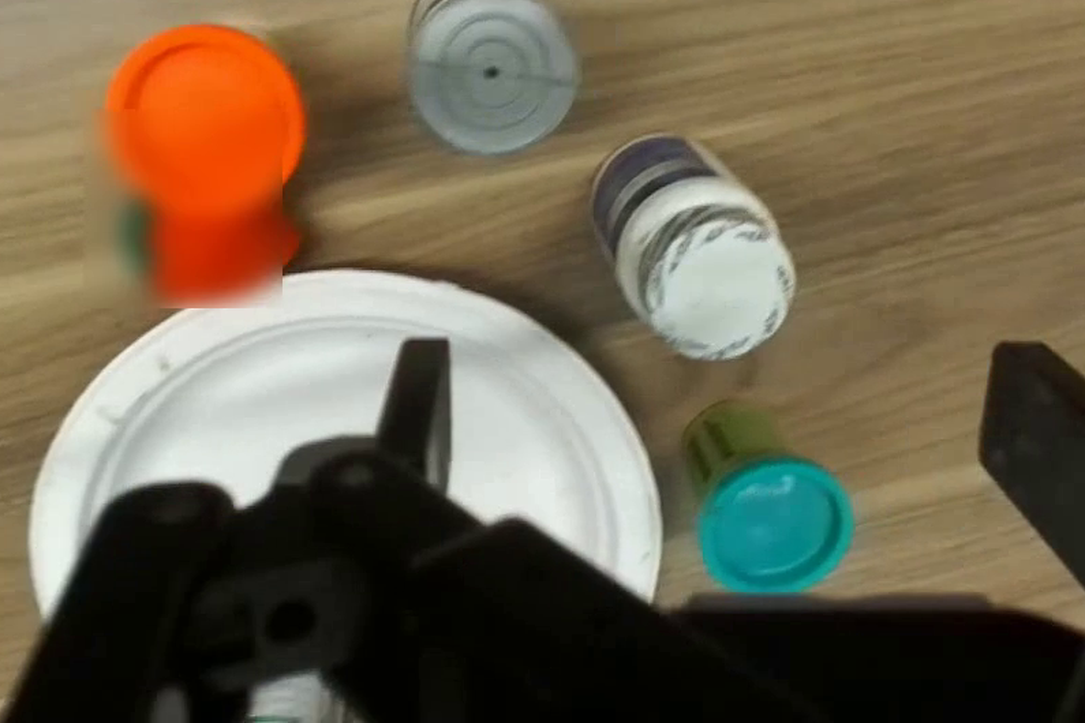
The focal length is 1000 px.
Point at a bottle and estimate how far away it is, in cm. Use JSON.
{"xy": [693, 250], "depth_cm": 25.8}
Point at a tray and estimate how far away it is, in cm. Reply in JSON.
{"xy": [535, 430], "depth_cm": 36.0}
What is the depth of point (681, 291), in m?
0.261
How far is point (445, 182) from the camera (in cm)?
33.3
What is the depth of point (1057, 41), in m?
0.334
